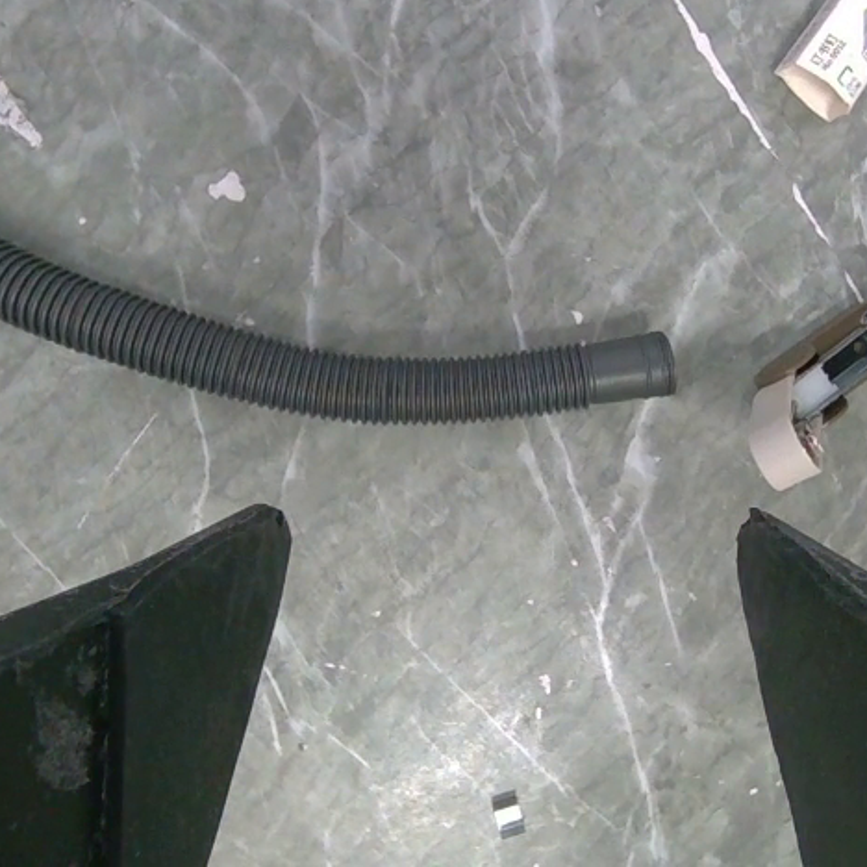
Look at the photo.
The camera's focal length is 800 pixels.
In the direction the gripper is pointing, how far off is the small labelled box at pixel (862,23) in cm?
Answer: 22.2 cm
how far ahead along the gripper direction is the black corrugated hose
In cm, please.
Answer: 11.1 cm
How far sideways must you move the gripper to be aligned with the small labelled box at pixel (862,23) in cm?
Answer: right: 12.3 cm
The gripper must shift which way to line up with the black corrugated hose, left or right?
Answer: left
